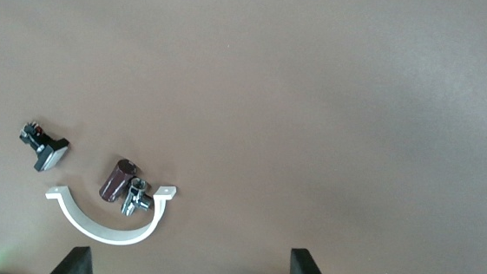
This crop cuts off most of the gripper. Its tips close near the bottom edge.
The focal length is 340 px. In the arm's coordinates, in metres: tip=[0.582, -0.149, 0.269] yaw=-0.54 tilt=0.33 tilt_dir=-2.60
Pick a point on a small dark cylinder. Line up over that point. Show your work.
Small dark cylinder: at (118, 179)
Where the gripper would land: (238, 109)
Error right in the picture ≈ -0.159 m
Error up in the picture ≈ -0.098 m
Picture right, in the arm's axes = (cos(yaw), sin(yaw)) = (cos(-0.54), sin(-0.54)) = (0.858, -0.514)
Picture up, in the arm's axes = (-sin(yaw), cos(yaw)) = (0.514, 0.858)
Move = error right * picture right + error up * picture up = -0.159 * (0.858, -0.514) + (-0.098) * (0.514, 0.858) = (-0.187, -0.002) m
New position = tip + move = (0.582, -0.149) + (-0.187, -0.002) = (0.395, -0.151) m
Length of the move = sqrt((-0.187)^2 + (-0.002)^2) = 0.187 m
Lined up to begin with (within 0.02 m)? 0.187 >= 0.02, so no
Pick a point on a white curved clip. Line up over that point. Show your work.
White curved clip: at (110, 226)
Where the gripper would land: (238, 109)
Error right in the picture ≈ -0.198 m
Error up in the picture ≈ -0.199 m
Picture right, in the arm's axes = (cos(yaw), sin(yaw)) = (cos(-0.54), sin(-0.54)) = (0.858, -0.514)
Picture up, in the arm's axes = (-sin(yaw), cos(yaw)) = (0.514, 0.858)
Move = error right * picture right + error up * picture up = -0.198 * (0.858, -0.514) + (-0.199) * (0.514, 0.858) = (-0.272, -0.069) m
New position = tip + move = (0.582, -0.149) + (-0.272, -0.069) = (0.310, -0.218) m
Length of the move = sqrt((-0.272)^2 + (-0.069)^2) = 0.281 m
Lined up to begin with (within 0.02 m)? 0.281 >= 0.02, so no
